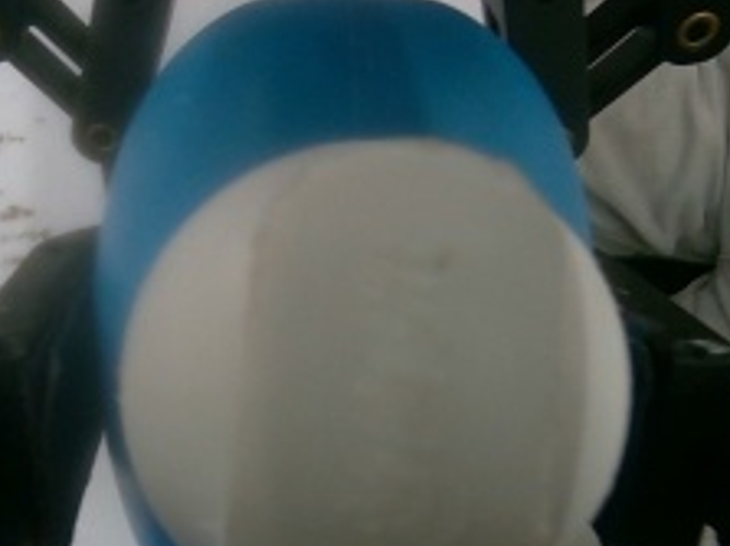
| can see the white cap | True. |
